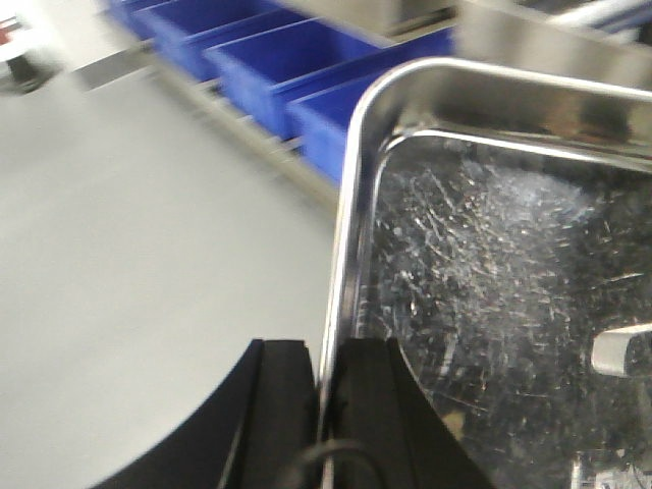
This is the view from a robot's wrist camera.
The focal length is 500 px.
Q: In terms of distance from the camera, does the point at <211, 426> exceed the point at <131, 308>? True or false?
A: False.
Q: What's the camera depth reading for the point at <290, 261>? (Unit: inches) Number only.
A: 57.5
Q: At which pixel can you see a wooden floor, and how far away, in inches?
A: No wooden floor visible.
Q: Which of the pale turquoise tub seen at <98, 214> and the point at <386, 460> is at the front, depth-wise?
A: Not in the image.
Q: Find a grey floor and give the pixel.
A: <154, 256>
